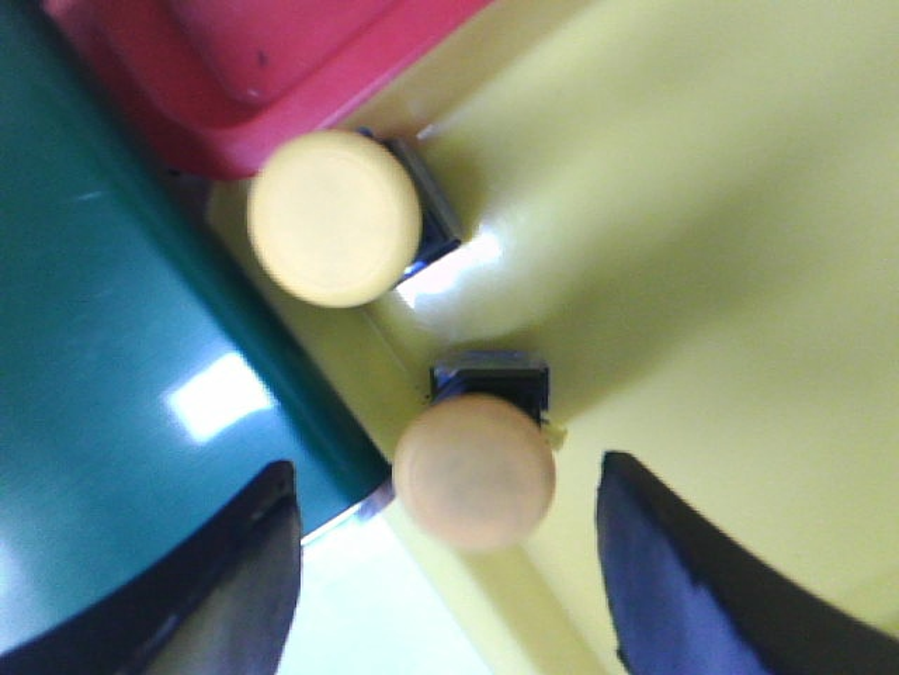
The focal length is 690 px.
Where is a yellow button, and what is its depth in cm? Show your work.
Position in the image: (335, 211)
Endpoints: (335, 131), (335, 305)
Span in the image = 305 - 131 = 174 px
Physical span ~ 3.9 cm
Distance from the camera = focal length * physical span / span in the image = 690 * 3.9 / 174 = 15.5 cm
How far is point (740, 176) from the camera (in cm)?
21.4
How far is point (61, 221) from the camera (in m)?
0.169
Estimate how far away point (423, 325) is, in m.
0.235
